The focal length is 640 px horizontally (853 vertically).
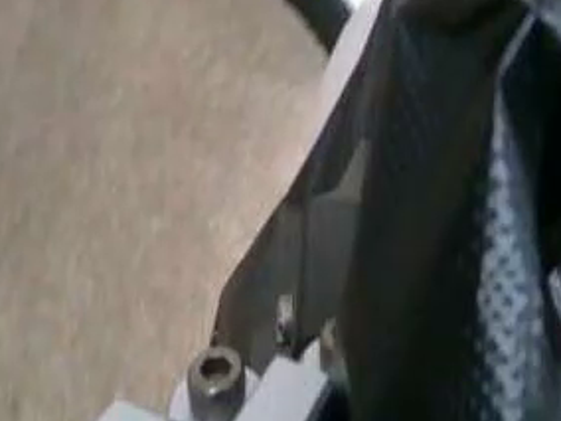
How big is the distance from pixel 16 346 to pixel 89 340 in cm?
5.2

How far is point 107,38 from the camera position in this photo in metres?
0.466

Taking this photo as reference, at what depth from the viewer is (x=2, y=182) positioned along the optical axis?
1.325 ft

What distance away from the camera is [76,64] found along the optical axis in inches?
17.55

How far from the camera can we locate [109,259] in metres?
0.461

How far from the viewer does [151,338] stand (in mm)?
487

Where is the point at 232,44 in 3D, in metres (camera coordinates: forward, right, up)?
(0.562, -0.041, 0.109)

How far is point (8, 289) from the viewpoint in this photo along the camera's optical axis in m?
0.405

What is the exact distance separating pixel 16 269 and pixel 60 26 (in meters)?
0.124

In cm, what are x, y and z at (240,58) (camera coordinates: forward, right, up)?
(56.9, -3.5, 10.1)

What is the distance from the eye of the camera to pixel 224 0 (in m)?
0.557

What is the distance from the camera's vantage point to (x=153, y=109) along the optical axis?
49.6cm

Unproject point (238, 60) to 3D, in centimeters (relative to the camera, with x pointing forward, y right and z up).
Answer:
(56.9, -3.6, 10.0)

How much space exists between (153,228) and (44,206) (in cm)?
8.8

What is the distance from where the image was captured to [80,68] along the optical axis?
0.447m
